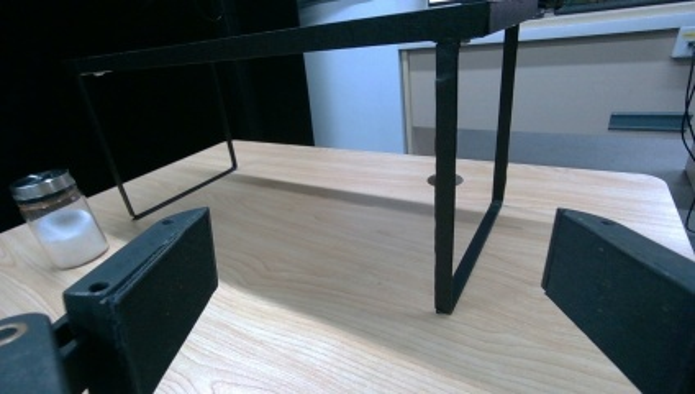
Operator: What's the length of the vector from the surface at (312, 266) to the jar near (61, 219) (millimetres)? It may not be in the frame, in which case answer not visible.
Robot: Roughly 274 mm in a straight line.
Operator: Does the surface at (428, 355) or the surface at (289, 276) sit farther from the camera?
Robot: The surface at (289, 276) is deeper.
